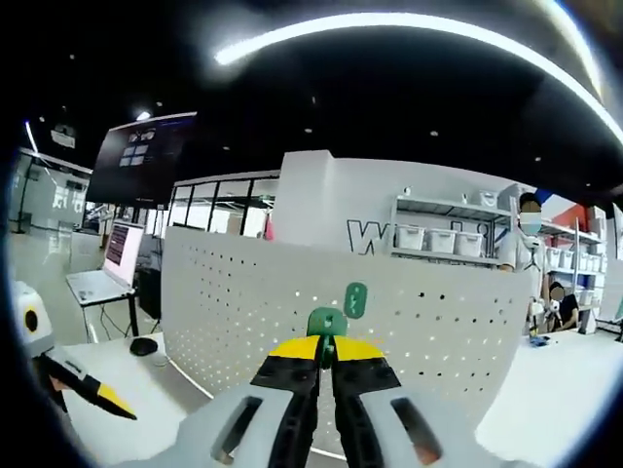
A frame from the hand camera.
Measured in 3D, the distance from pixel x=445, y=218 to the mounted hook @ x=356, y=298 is 268 cm.
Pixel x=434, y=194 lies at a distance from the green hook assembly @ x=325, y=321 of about 284 cm.
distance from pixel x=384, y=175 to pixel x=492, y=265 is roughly 191 cm
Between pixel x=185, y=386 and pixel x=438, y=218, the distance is 285 cm.
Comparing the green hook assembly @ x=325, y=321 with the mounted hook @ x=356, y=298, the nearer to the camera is the green hook assembly.
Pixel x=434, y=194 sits 243 cm from the camera.
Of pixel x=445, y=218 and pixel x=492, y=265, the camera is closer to pixel x=492, y=265.
